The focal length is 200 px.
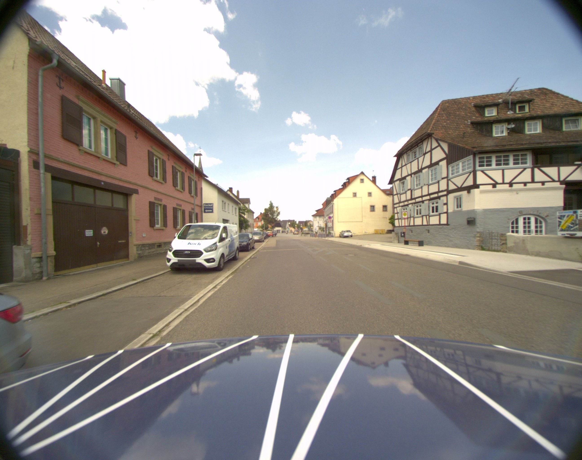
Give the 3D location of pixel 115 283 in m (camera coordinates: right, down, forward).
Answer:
(-5.57, 1.61, 6.45)

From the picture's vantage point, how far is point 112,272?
8.50 metres

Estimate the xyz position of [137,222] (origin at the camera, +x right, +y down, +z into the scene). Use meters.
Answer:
(-8.51, -0.53, 11.21)

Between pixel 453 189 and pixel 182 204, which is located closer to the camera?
pixel 453 189

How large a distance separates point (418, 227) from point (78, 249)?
21.8 metres

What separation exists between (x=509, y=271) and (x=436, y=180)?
1038cm

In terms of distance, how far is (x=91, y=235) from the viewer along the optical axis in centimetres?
868

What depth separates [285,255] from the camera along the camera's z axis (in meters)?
13.7

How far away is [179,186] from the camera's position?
1650 cm

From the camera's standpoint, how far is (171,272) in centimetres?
739

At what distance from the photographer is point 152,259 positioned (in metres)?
11.8

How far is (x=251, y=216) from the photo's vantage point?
56.9 m

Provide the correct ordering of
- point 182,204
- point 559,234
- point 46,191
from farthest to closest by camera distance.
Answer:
1. point 182,204
2. point 559,234
3. point 46,191

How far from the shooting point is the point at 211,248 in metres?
7.66

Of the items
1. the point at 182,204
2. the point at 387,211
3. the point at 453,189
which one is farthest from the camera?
the point at 387,211

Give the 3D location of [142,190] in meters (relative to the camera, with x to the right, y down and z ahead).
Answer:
(-8.56, -2.40, 11.70)

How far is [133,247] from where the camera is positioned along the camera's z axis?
1081 cm

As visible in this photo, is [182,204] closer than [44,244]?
No

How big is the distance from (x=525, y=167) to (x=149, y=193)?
73.4ft

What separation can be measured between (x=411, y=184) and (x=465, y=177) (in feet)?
19.2

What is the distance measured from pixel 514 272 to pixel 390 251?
25.1 feet

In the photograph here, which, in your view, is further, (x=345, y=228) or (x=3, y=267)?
(x=345, y=228)

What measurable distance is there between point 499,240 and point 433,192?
6164mm
